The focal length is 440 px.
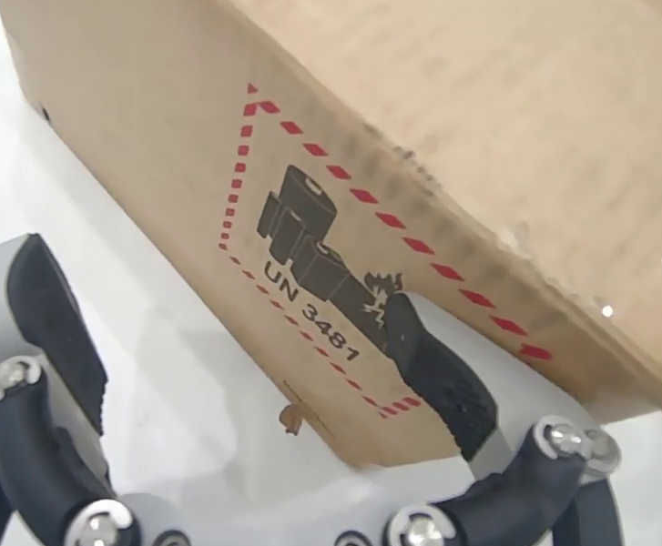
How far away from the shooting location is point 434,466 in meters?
0.237

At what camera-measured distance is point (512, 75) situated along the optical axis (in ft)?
0.342

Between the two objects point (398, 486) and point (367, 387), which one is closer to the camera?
point (367, 387)

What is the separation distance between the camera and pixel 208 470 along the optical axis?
0.650 feet

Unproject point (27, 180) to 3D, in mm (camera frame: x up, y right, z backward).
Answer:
(54, -177, -227)

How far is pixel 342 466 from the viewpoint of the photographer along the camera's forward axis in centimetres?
22.1

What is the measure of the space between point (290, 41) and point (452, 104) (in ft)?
0.127

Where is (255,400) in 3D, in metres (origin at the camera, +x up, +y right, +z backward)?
(-0.065, -0.038, -0.219)

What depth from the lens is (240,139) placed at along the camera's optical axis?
121 mm

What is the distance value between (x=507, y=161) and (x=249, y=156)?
0.067 meters

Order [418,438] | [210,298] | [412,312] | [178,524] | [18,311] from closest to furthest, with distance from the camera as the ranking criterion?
[178,524]
[18,311]
[412,312]
[418,438]
[210,298]

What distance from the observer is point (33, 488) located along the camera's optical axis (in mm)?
63

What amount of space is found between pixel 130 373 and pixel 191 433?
42 millimetres

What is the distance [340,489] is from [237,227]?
0.460ft

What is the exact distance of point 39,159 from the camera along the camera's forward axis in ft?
0.771

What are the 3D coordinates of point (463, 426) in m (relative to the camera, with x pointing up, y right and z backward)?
(-0.032, 0.027, -0.097)

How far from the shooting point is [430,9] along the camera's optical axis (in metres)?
0.105

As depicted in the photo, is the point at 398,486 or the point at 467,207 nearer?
the point at 467,207

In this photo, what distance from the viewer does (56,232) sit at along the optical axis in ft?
0.722

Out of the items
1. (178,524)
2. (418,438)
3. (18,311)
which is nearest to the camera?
(178,524)

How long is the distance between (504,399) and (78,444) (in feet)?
0.271

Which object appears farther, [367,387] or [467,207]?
[367,387]

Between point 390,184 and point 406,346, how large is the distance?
1.51 inches
